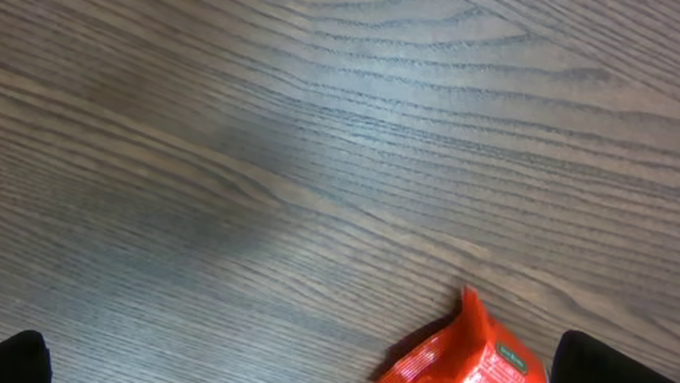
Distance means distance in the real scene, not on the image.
the spot at (394, 342) to the spot at (540, 234) straight line - 10.9 centimeters.
lens-to-spot at (6, 88) distance - 22.4 centimeters.
measured distance the spot at (182, 282) to the spot at (541, 268) - 21.5 centimeters.
the spot at (182, 282) or the spot at (541, 268) farther away - The spot at (541, 268).
the spot at (508, 227) depth (from camera) - 29.1 centimeters.
the spot at (540, 234) camera distance - 29.6 centimeters.
